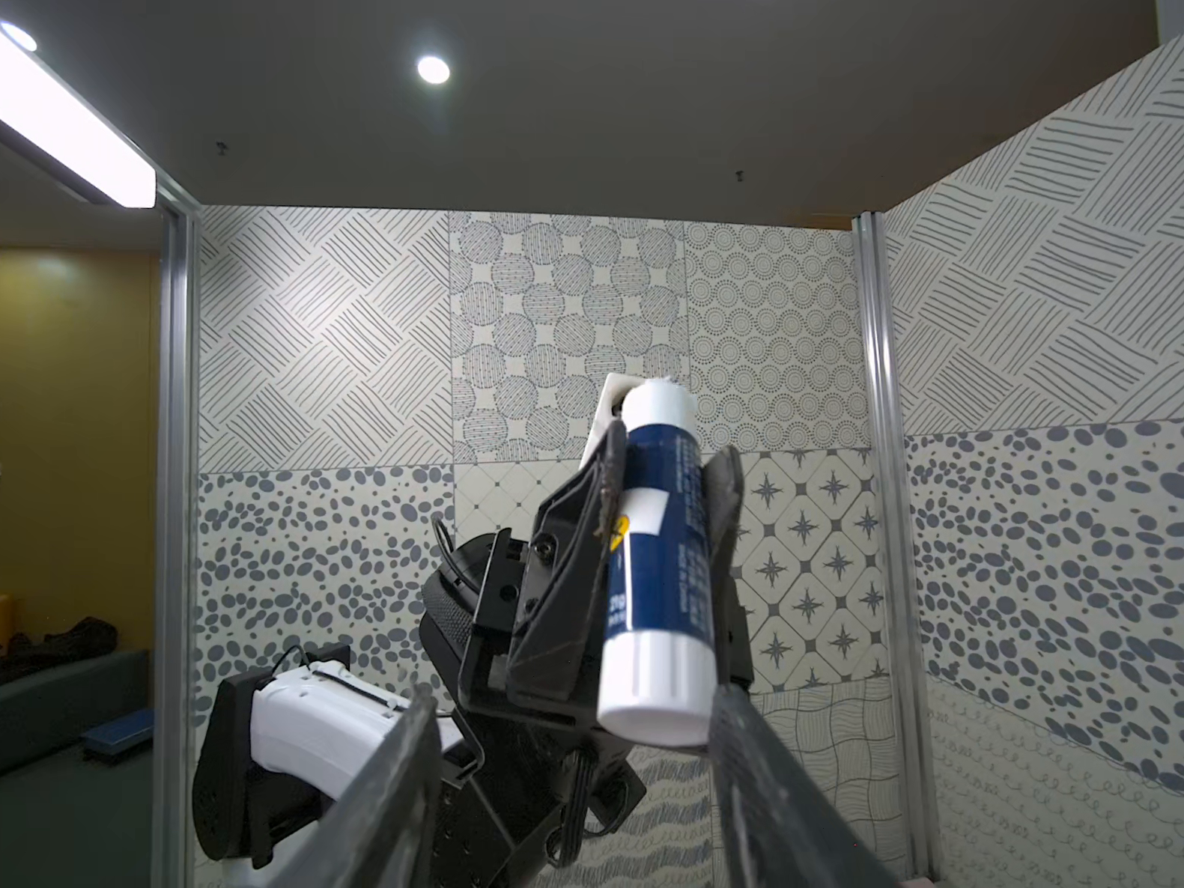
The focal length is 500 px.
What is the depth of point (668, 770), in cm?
71.8
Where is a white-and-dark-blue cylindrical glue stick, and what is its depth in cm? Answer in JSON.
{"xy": [660, 661], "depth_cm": 10.4}
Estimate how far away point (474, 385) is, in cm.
70.4
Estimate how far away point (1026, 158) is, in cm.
60.0
